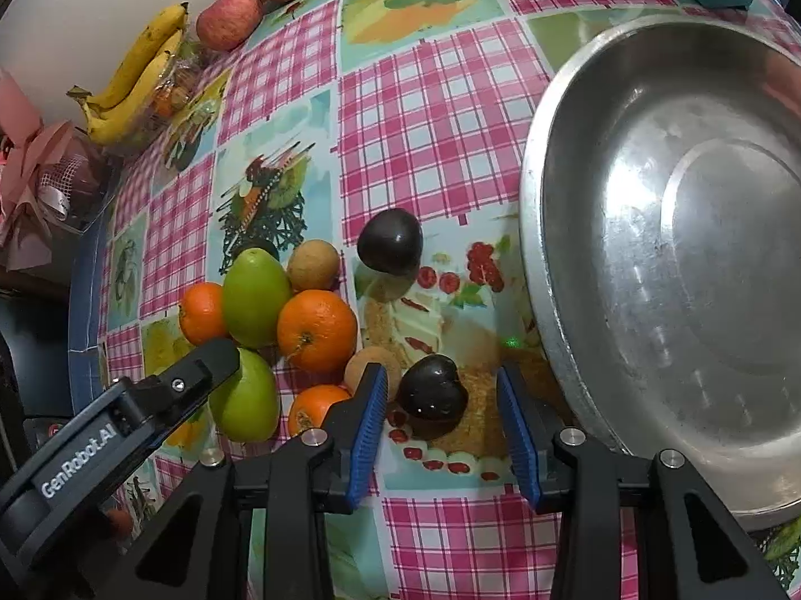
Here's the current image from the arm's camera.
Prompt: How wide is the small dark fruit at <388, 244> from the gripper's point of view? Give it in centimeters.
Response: 2.7 cm.

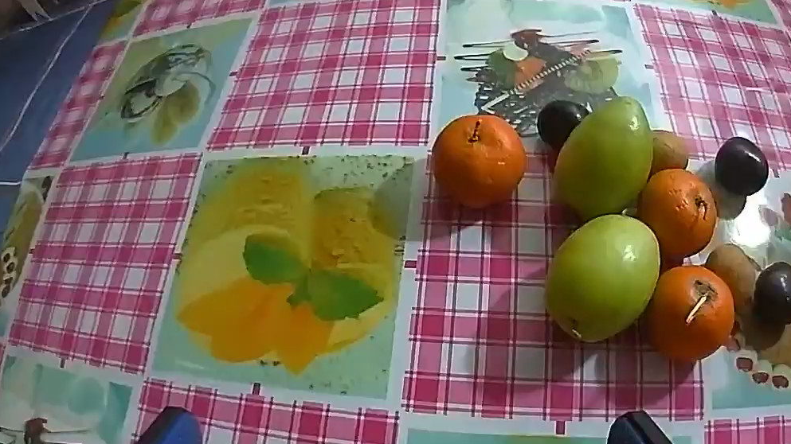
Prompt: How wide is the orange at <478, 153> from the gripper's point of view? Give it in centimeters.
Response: 3.9 cm.

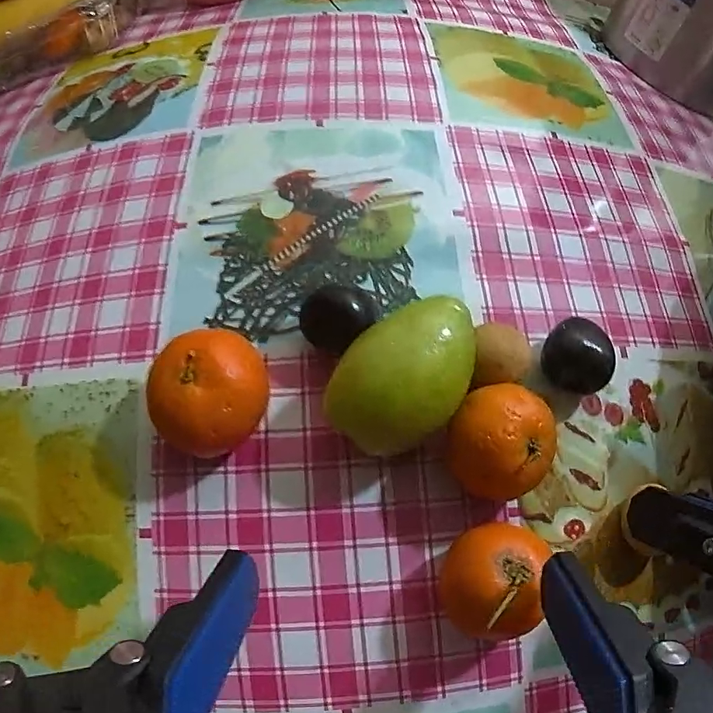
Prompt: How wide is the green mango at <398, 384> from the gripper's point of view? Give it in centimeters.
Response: 3.6 cm.

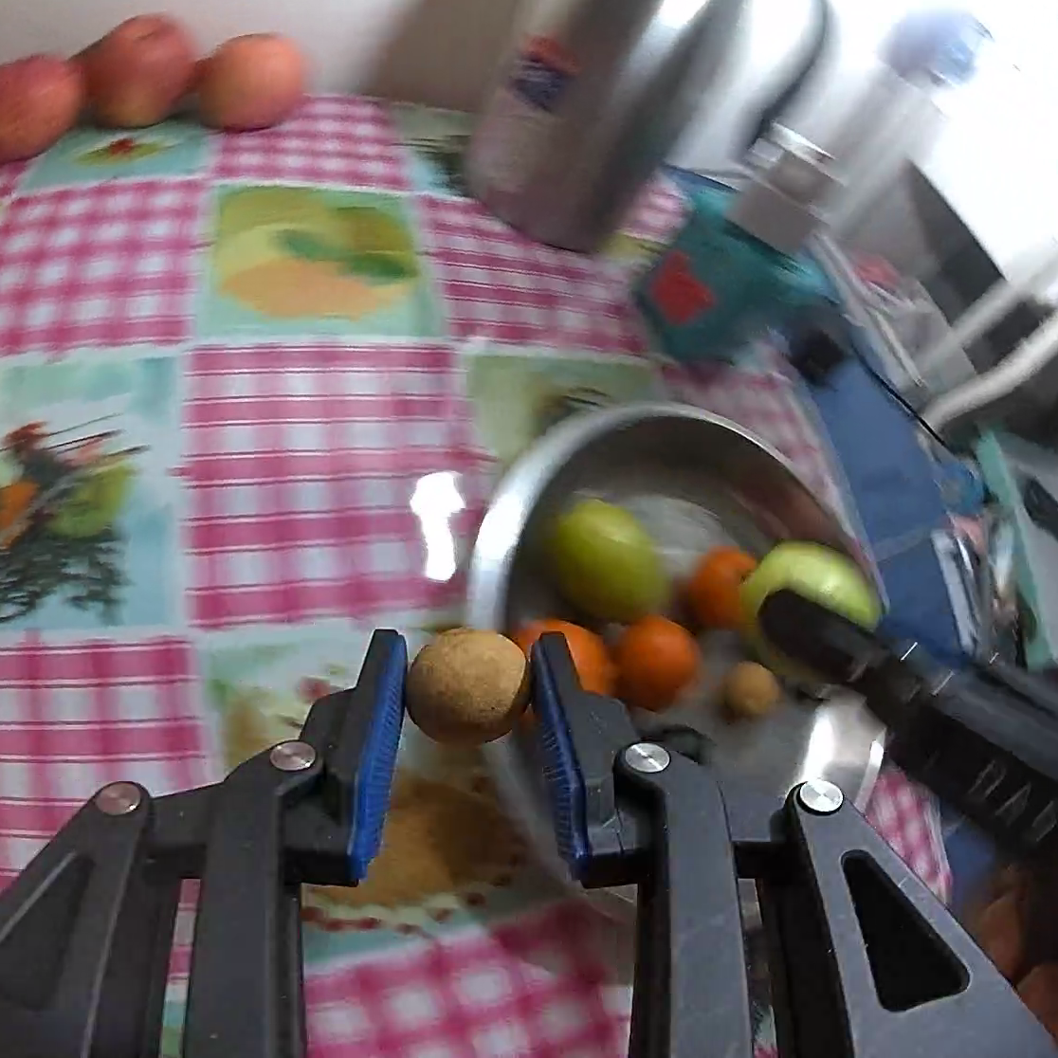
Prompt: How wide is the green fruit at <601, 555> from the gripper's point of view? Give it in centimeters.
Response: 4.1 cm.

